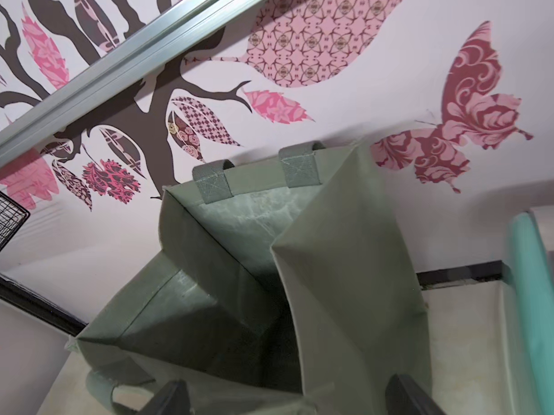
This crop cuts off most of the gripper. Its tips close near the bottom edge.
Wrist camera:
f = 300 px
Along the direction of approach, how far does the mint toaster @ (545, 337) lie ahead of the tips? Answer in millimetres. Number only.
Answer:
85
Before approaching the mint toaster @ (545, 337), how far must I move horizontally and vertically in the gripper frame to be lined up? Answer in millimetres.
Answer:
right 167 and down 63
